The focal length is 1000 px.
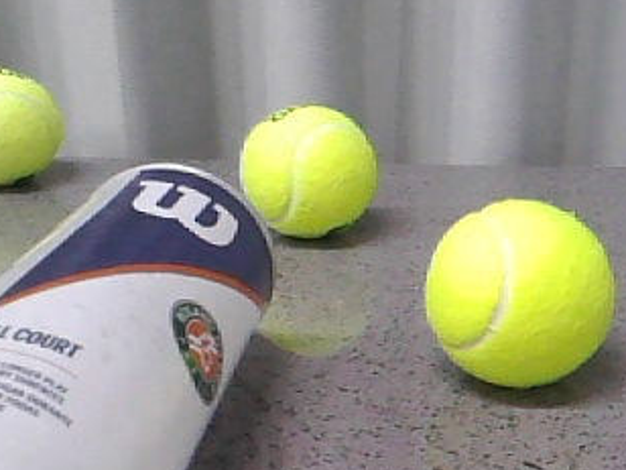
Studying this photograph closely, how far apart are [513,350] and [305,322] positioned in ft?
0.361

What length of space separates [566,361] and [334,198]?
18.4 cm

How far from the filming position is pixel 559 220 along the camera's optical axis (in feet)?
1.127

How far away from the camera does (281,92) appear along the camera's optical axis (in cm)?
67.1

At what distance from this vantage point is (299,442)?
32.5 cm

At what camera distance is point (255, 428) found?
13.21 inches

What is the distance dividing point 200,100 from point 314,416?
389 mm

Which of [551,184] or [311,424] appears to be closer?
[311,424]

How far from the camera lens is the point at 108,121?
67.4cm

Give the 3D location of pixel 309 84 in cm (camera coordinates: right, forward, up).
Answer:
(-0.1, 66.3, 9.8)

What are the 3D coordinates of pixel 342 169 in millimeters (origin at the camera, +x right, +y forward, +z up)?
(15, 491, 32)

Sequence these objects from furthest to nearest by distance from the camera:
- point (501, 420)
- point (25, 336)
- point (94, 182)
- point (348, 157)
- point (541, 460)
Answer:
1. point (94, 182)
2. point (348, 157)
3. point (501, 420)
4. point (541, 460)
5. point (25, 336)

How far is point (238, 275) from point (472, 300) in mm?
79

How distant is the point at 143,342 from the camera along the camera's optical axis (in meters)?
0.253

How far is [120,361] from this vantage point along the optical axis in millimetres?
242

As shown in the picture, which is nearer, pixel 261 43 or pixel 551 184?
pixel 551 184

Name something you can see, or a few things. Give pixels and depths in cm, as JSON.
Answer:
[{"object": "tennis can", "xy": [47, 444], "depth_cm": 20.7}]

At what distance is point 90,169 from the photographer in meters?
0.634
